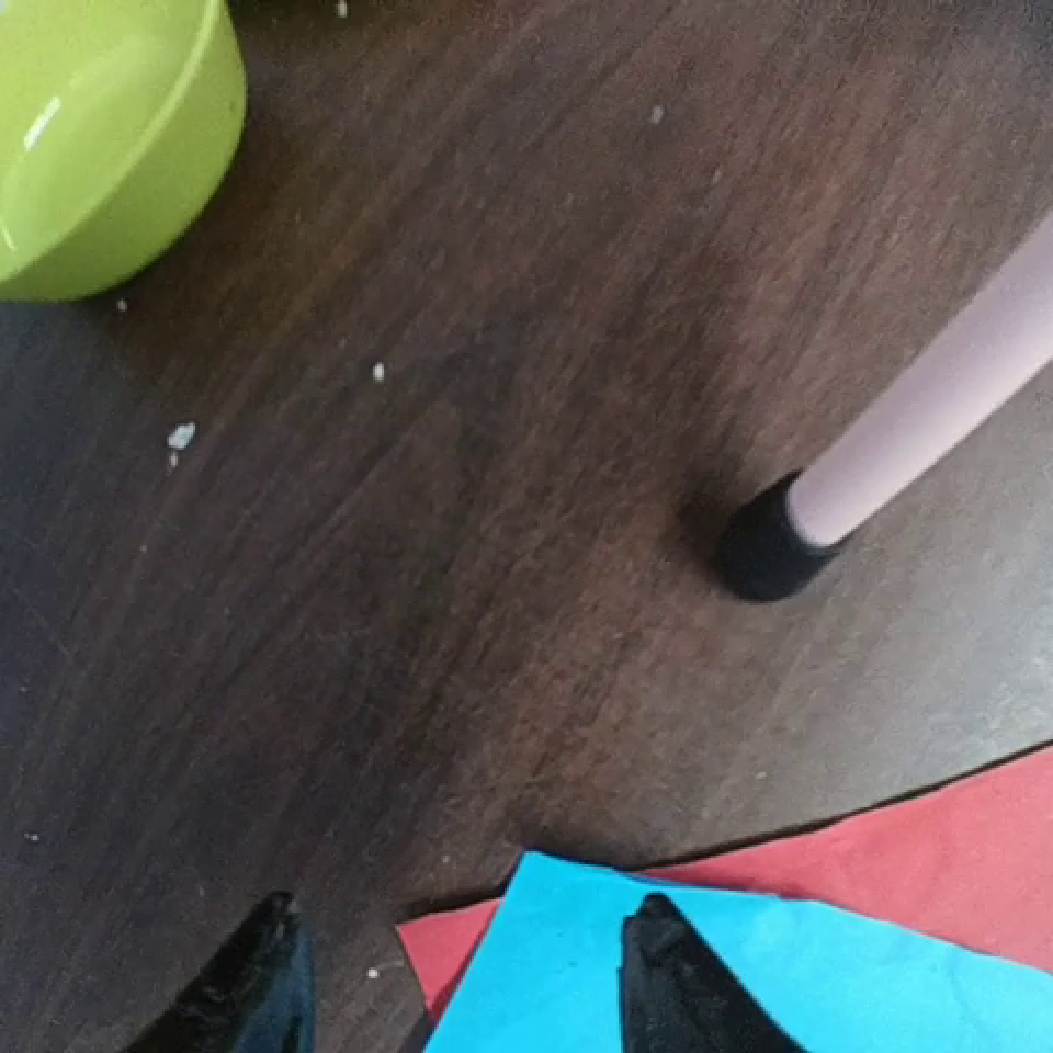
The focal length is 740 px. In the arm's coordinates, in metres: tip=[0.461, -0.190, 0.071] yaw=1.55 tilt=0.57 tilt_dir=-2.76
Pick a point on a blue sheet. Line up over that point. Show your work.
Blue sheet: pixel (850, 981)
Where the gripper would land: (536, 821)
Gap right in the picture ~ 0.074 m
Gap up in the picture ~ -0.040 m
Picture right, in the arm's axes = (cos(yaw), sin(yaw)) = (cos(1.55), sin(1.55)) = (0.021, 1.000)
Picture up, in the arm's axes = (-sin(yaw), cos(yaw)) = (-1.000, 0.021)
Move = gap right * picture right + gap up * picture up = 0.074 * (0.021, 1.000) + (-0.040) * (-1.000, 0.021) = (0.042, 0.073) m
Target = tip + move = (0.461, -0.190) + (0.042, 0.073) = (0.503, -0.117) m
Length of the move = sqrt(0.042**2 + 0.073**2) = 0.084 m
Lined up before the move (within 0.02 m)? 0.084 >= 0.02, so no
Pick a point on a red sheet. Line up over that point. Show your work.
Red sheet: pixel (1012, 861)
Where the gripper would land: (536, 821)
Gap right in the picture ~ 0.112 m
Gap up in the picture ~ -0.014 m
Picture right, in the arm's axes = (cos(yaw), sin(yaw)) = (cos(1.55), sin(1.55)) = (0.021, 1.000)
Picture up, in the arm's axes = (-sin(yaw), cos(yaw)) = (-1.000, 0.021)
Move = gap right * picture right + gap up * picture up = 0.112 * (0.021, 1.000) + (-0.014) * (-1.000, 0.021) = (0.016, 0.112) m
Target = tip + move = (0.461, -0.190) + (0.016, 0.112) = (0.477, -0.078) m
Length of the move = sqrt(0.016**2 + 0.112**2) = 0.113 m
Lined up before the move (within 0.02 m)? 0.113 >= 0.02, so no
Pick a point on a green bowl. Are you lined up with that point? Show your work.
Green bowl: pixel (75, 137)
Where the gripper would land: (536, 821)
Gap right in the picture ~ -0.132 m
Gap up in the picture ~ 0.185 m
Picture right, in the arm's axes = (cos(yaw), sin(yaw)) = (cos(1.55), sin(1.55)) = (0.021, 1.000)
Picture up, in the arm's axes = (-sin(yaw), cos(yaw)) = (-1.000, 0.021)
Move = gap right * picture right + gap up * picture up = -0.132 * (0.021, 1.000) + 0.185 * (-1.000, 0.021) = (-0.188, -0.128) m
Target = tip + move = (0.461, -0.190) + (-0.188, -0.128) = (0.273, -0.318) m
Length of the move = sqrt((-0.188)**2 + (-0.128)**2) = 0.227 m
Lined up (within 0.02 m)? 0.227 >= 0.02, so no
